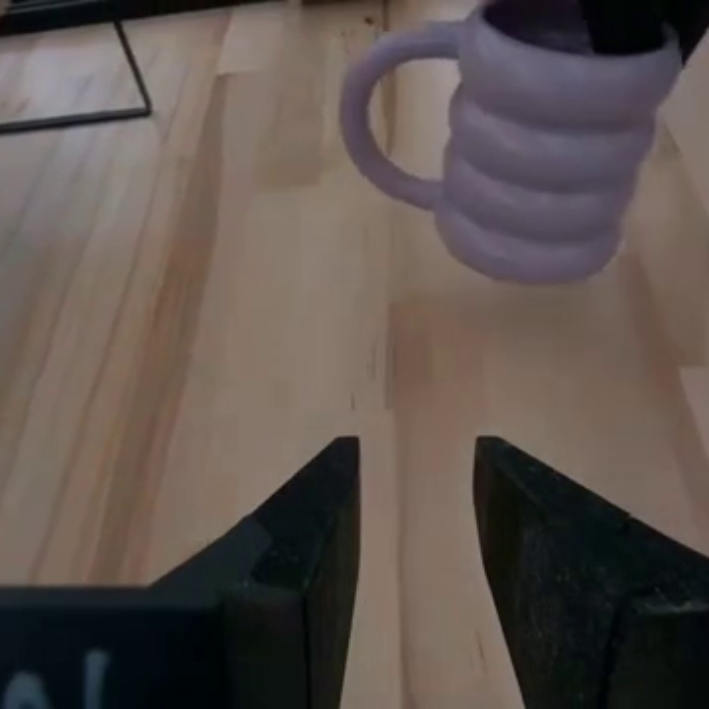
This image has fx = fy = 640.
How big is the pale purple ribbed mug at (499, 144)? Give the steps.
True size ≈ 12.2 cm
Opposite edges: (342, 115), (636, 170)
Apparent size = √((636 − 342)² + (170 − 115)²) = 299 px
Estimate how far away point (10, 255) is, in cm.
41.5
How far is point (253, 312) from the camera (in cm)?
36.2
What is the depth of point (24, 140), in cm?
49.3
